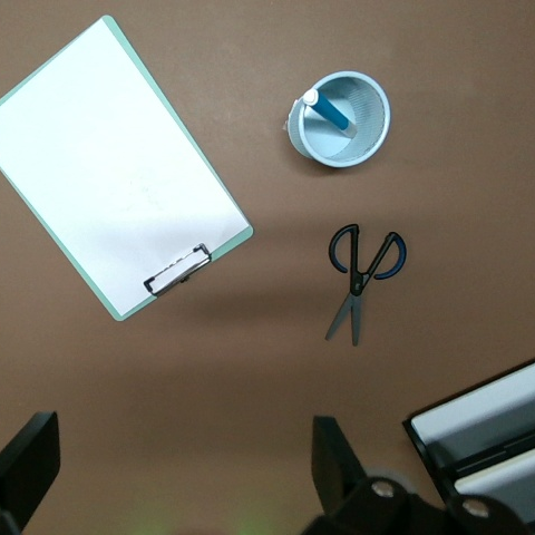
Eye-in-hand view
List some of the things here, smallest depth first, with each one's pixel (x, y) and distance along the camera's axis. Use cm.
blue marker: [322, 106]; 44.2 cm
light blue pen cup: [343, 118]; 46.7 cm
black scissors: [359, 280]; 55.5 cm

